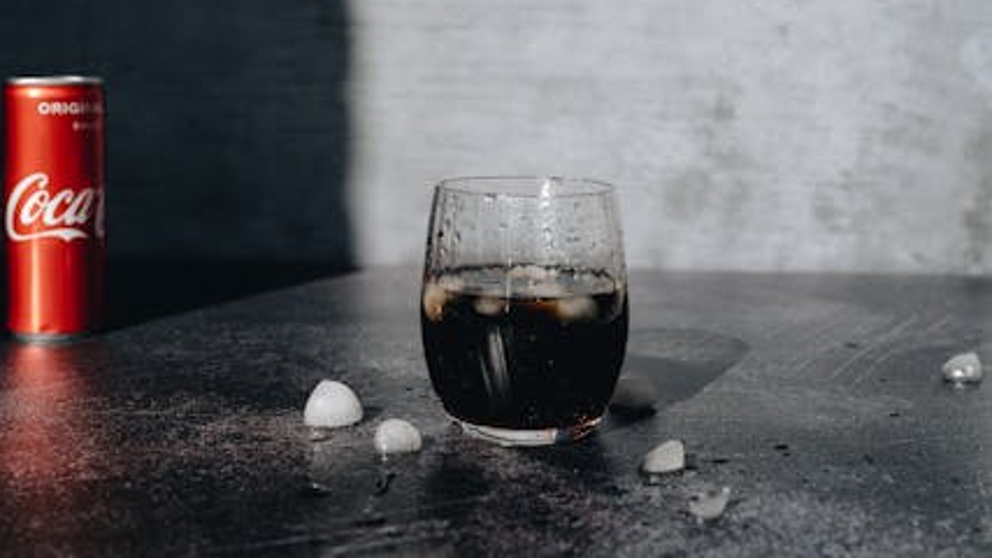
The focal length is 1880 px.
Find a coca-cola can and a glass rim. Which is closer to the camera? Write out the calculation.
Coca-cola can: pixel (54, 205), depth ≈ 89.2 cm
Glass rim: pixel (526, 187), depth ≈ 79.2 cm
Comparison: 79.2 < 89.2
Closer: glass rim
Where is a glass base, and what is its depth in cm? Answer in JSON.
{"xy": [530, 433], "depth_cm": 73.3}
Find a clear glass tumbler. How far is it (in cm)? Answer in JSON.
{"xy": [523, 305], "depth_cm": 71.4}
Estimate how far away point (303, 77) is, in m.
1.171
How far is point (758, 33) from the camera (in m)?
1.138
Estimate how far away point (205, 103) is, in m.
1.176
